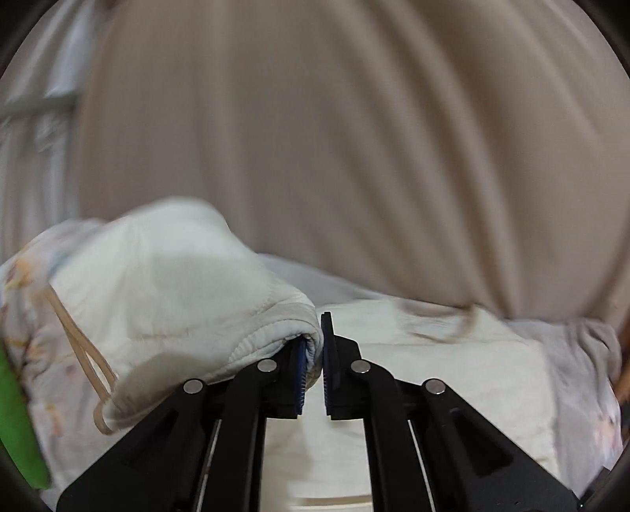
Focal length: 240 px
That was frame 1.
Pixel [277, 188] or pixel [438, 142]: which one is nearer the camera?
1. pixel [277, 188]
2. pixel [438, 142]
2
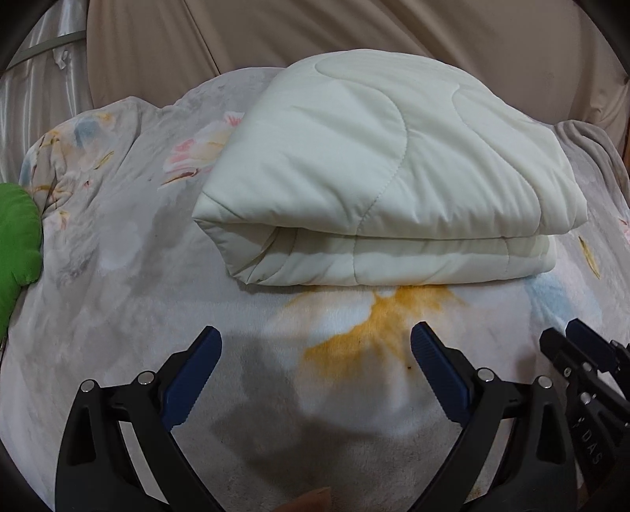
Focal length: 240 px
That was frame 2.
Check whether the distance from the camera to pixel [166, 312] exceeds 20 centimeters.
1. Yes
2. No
2
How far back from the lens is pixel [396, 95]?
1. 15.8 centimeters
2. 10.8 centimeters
2
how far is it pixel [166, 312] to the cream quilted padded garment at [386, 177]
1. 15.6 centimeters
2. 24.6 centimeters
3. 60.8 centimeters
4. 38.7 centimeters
1
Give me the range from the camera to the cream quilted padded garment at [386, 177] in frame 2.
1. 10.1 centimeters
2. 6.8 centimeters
1
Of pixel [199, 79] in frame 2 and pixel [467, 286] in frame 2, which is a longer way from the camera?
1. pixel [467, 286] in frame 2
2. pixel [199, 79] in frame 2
2
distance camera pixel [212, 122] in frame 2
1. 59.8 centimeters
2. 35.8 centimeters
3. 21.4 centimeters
2
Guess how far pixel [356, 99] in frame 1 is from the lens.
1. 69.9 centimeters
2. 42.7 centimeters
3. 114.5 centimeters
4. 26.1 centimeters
4
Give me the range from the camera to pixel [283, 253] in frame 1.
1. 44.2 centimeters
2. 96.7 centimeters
1
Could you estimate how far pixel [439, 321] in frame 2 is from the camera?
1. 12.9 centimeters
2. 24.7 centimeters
1
